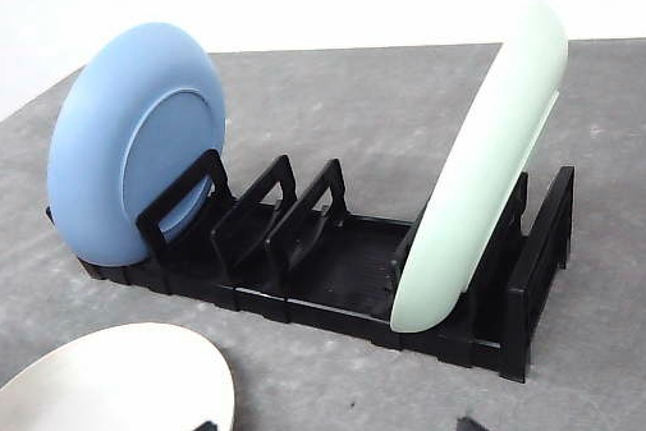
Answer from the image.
Operator: I need the length of the blue plate at <142, 110>.
Robot: 0.175 m
Operator: Work out how far the rack is from the camera's viewpoint.
Robot: 0.436 m
